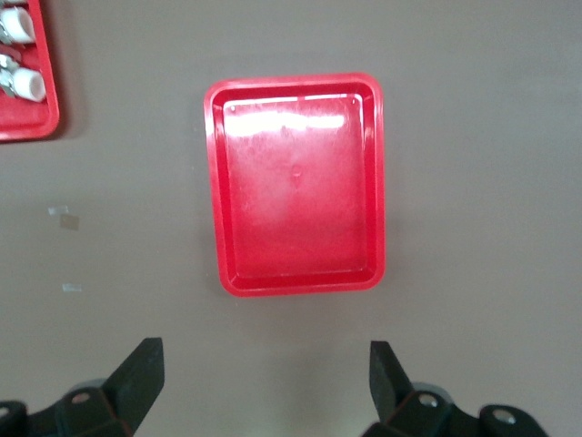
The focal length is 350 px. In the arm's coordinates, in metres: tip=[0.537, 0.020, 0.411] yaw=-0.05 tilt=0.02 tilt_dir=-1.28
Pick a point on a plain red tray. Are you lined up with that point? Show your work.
Plain red tray: pixel (296, 143)
Going straight down, the gripper lands at: (282, 222)
Error right in the image ≈ 0.024 m
Error up in the image ≈ 0.125 m
Image right, in the arm's axes = (cos(yaw), sin(yaw)) = (cos(-0.05), sin(-0.05)) = (0.999, -0.050)
Image up, in the arm's axes = (-sin(yaw), cos(yaw)) = (0.050, 0.999)
Move = error right * image right + error up * image up = 0.024 * (0.999, -0.050) + 0.125 * (0.050, 0.999) = (0.030, 0.124) m
New position = tip + move = (0.537, 0.020) + (0.030, 0.124) = (0.567, 0.144) m
Distance to move = sqrt(0.030^2 + 0.124^2) = 0.128 m
Lined up (within 0.02 m)? 0.128 >= 0.02, so no
